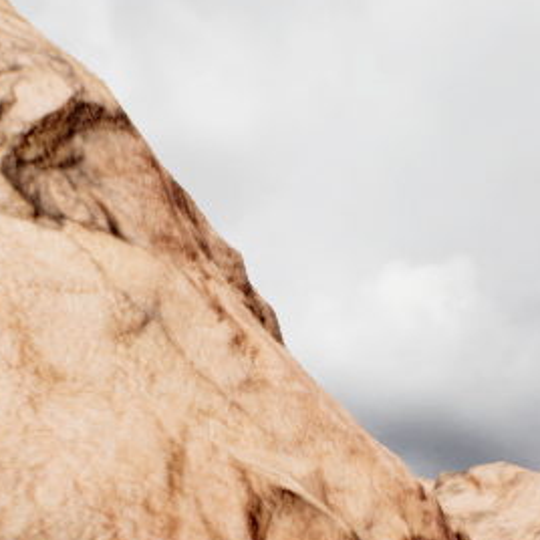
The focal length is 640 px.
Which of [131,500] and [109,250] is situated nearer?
[131,500]

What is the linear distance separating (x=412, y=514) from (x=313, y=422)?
178 centimetres

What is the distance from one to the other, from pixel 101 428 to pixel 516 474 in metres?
63.1

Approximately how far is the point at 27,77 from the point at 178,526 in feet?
23.8

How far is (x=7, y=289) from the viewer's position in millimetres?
5977

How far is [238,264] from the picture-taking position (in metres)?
12.7

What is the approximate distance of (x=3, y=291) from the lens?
5.91 m

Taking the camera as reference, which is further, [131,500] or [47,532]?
[131,500]

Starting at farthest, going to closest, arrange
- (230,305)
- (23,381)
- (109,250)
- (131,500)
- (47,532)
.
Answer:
1. (230,305)
2. (109,250)
3. (23,381)
4. (131,500)
5. (47,532)

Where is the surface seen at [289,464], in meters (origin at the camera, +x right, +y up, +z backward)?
(0.19, -1.97, -6.19)

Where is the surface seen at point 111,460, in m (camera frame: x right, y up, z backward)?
(-1.14, -1.38, -4.44)

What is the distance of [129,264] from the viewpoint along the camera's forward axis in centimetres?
761

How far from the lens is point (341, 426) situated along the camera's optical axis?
8.06m

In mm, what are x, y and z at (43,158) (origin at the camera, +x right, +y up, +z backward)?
(-2870, 1303, -8593)

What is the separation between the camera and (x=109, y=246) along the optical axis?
7.75 m

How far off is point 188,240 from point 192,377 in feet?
11.7

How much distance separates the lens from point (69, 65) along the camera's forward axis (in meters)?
10.1

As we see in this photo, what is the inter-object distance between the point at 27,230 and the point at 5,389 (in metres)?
2.61

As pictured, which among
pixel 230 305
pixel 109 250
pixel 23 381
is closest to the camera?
pixel 23 381

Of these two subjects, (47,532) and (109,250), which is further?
(109,250)

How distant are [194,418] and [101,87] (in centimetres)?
660

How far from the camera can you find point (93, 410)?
16.3 feet

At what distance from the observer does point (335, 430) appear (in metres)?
7.83
